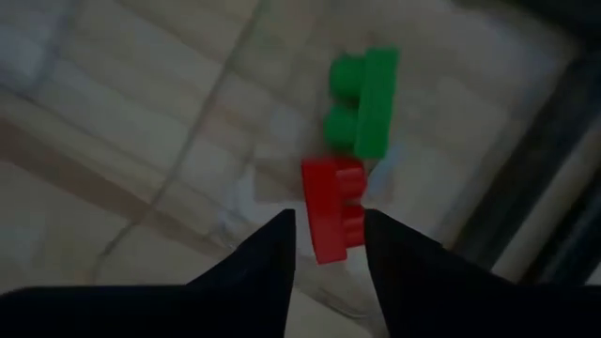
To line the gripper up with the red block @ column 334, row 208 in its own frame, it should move 8 mm to the right and 28 mm down.
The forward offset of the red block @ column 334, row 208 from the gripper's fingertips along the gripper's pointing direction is 64 mm.
